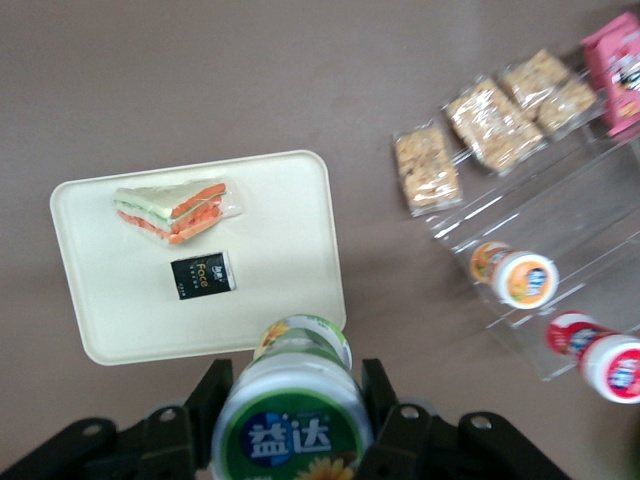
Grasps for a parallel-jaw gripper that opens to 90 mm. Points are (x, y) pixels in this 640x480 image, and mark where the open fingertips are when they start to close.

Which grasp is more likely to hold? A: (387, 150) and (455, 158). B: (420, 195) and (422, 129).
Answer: A

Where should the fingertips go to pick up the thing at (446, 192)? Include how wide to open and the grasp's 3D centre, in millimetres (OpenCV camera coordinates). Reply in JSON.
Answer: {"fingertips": [[391, 175], [457, 161]], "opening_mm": 86, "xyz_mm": [128, -92, 494]}

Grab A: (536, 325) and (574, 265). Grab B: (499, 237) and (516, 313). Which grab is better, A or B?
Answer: B

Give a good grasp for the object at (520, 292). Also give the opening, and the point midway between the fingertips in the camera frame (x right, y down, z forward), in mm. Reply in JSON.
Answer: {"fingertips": [[495, 307], [533, 242]], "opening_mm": 77, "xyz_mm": [195, 36, 395]}

